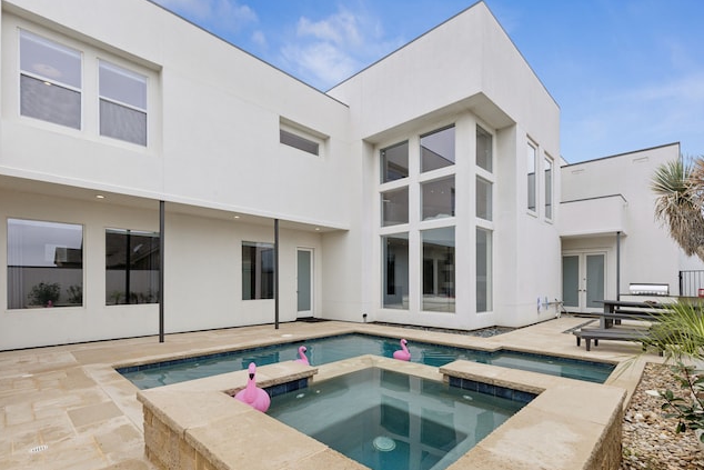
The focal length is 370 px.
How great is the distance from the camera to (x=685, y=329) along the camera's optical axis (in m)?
2.50

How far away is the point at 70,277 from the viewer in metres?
7.45

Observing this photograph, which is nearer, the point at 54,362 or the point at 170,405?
the point at 170,405

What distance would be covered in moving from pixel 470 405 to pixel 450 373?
0.47 meters

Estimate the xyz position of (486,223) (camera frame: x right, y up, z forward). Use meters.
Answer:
(3.51, 0.29, 9.63)

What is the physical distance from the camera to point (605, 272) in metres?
12.7

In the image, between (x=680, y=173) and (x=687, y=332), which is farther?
(x=680, y=173)

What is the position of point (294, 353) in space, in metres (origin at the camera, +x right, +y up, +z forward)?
(-1.11, -2.31, 7.17)

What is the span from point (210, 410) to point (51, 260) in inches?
266

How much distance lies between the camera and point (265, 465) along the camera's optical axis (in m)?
1.92

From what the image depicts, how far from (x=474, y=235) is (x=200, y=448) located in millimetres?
8042

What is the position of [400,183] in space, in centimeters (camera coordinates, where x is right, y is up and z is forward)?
(140, 148, 1071)

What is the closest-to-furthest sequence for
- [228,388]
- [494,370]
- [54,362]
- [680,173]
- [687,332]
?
[687,332]
[228,388]
[494,370]
[54,362]
[680,173]

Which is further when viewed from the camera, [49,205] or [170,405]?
[49,205]

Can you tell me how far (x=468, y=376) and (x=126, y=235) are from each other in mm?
7644

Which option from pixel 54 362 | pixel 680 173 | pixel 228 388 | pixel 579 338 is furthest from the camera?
pixel 680 173

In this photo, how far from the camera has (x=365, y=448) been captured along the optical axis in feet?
10.9

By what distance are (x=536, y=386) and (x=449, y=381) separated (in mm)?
1230

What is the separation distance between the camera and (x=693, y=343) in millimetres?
2580

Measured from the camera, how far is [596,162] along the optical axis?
45.4 ft

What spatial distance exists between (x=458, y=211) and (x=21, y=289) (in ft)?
30.3

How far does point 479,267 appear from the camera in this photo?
368 inches

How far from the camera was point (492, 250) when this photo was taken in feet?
32.6
